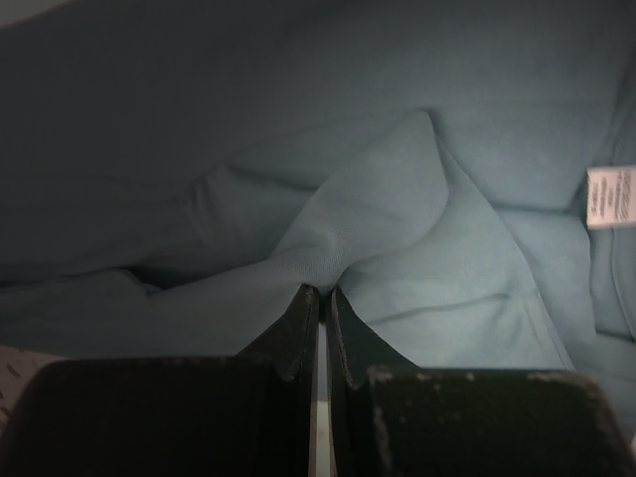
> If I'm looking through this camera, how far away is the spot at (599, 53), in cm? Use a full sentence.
Relative to the camera, the spot at (599, 53) sits at a depth of 16.0 centimeters.
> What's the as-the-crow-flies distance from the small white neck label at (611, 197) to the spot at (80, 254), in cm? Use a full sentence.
Taking depth into account, the small white neck label at (611, 197) and the spot at (80, 254) are 34.7 centimeters apart.
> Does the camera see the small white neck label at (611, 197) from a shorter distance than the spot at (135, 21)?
Yep.
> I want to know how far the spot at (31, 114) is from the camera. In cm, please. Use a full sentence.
From where the picture was taken, the spot at (31, 114) is about 27.0 centimeters away.
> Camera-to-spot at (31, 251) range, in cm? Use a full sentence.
Looking through the camera, the spot at (31, 251) is about 32.2 centimeters away.
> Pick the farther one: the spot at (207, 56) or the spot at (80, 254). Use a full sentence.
Comparing the spot at (207, 56) with the spot at (80, 254), the object at greater depth is the spot at (80, 254).
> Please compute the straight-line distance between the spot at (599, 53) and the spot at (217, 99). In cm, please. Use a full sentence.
In the real scene, the spot at (599, 53) and the spot at (217, 99) are separated by 18.6 centimeters, point to point.
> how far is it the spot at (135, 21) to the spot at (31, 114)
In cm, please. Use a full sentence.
The distance of the spot at (135, 21) from the spot at (31, 114) is about 11.5 centimeters.
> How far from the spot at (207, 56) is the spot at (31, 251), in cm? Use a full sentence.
The distance of the spot at (31, 251) from the spot at (207, 56) is about 23.7 centimeters.
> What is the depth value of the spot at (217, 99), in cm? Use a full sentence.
The range from the camera to the spot at (217, 99) is 22.2 centimeters.
